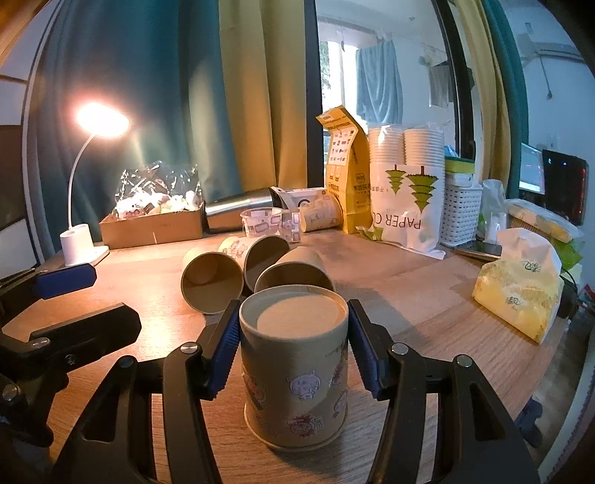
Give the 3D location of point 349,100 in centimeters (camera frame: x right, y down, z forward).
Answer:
(47.8, -124.3, 165.8)

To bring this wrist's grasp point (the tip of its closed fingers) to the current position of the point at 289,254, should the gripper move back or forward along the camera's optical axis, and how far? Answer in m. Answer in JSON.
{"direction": "forward", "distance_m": 0.101}

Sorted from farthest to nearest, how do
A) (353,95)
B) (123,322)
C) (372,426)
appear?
(353,95) → (372,426) → (123,322)

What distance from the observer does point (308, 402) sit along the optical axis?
0.09 m

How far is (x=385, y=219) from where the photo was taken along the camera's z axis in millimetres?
380

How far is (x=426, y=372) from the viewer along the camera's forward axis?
0.196ft

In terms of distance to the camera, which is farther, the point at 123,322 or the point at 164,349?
the point at 164,349

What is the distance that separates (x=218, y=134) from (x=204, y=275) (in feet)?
1.08

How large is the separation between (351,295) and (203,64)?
20.62 inches

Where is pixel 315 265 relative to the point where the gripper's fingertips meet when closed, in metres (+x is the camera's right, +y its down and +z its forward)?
(0.017, -0.018, 0.066)

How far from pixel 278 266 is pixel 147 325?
16.6 cm

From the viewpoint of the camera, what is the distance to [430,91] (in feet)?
4.51

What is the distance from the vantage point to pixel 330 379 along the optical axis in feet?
0.30

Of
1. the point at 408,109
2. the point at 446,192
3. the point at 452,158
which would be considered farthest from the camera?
the point at 408,109

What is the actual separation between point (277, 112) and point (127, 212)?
1.301 feet

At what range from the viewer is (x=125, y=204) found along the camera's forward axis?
0.39m

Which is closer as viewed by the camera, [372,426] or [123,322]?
[123,322]

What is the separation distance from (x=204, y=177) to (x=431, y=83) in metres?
2.04

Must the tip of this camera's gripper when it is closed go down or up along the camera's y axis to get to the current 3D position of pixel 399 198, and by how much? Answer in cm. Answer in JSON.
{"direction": "up", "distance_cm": 11.2}

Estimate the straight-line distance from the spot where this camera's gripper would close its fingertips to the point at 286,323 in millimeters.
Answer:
31

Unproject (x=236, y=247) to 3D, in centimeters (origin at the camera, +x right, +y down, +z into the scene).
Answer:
(-6.7, 0.4, 26.1)

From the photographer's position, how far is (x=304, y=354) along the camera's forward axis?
3.32 inches

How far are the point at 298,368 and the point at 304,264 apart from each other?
0.379ft

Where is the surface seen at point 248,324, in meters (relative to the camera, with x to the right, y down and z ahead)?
(-0.020, 0.035, 0.094)

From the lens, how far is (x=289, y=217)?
38.7cm

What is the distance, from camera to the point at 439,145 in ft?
0.95

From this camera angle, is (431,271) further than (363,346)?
Yes
